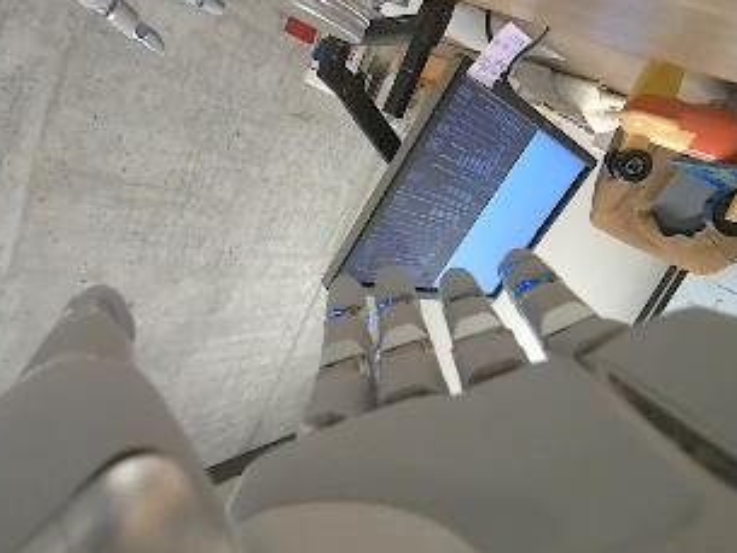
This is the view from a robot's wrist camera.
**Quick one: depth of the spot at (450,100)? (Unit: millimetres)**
770 mm

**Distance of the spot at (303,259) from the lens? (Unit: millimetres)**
1839 mm

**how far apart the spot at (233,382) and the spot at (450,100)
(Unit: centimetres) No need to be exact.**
138 cm

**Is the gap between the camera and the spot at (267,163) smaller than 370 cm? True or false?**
true

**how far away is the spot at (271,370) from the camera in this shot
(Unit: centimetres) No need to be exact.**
204 cm

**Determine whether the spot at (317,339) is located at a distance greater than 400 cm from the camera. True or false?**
false

